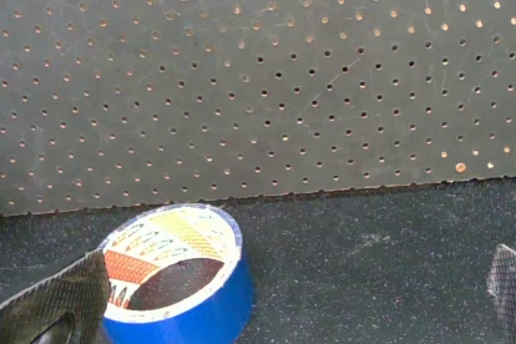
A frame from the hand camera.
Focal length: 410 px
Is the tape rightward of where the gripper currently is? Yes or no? No
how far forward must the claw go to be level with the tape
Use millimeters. 139
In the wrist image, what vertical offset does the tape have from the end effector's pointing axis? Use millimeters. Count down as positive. +150
